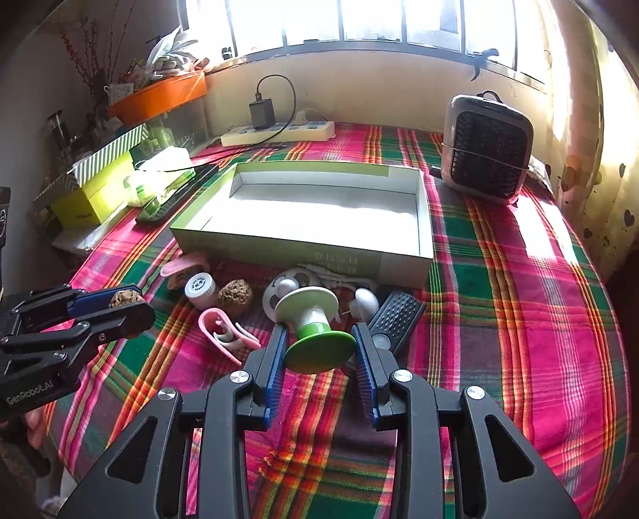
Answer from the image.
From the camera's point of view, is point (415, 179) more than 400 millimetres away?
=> No
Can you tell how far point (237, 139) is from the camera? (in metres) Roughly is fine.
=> About 0.48 metres
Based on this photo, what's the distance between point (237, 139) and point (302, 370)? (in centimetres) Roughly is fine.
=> About 53 centimetres
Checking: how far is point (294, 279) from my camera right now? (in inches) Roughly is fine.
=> About 7 inches
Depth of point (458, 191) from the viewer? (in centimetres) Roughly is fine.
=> About 28 centimetres
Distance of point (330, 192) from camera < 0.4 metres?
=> Yes
